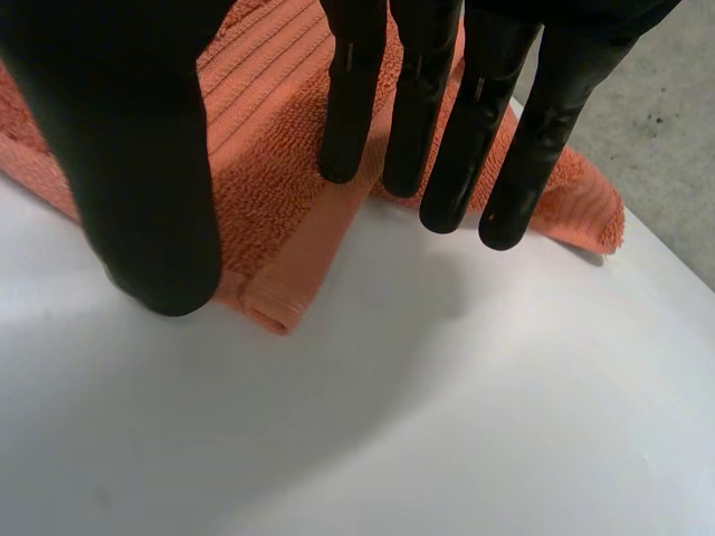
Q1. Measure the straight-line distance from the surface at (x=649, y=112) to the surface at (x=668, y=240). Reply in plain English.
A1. About 5.3 in apart.

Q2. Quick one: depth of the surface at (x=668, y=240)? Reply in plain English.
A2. About 17.8 in.

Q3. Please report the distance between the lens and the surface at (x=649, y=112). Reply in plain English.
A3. The camera is 17.6 in from the surface at (x=649, y=112).

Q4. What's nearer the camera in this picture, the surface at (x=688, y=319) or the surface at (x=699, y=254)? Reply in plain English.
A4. The surface at (x=688, y=319) is nearer the lens.

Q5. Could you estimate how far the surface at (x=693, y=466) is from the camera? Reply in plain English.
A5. That's 7.0 in.

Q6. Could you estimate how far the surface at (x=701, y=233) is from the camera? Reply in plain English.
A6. Roughly 17.1 in from the viewpoint.

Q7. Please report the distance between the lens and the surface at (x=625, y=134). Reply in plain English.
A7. Roughly 18.3 in from the viewpoint.

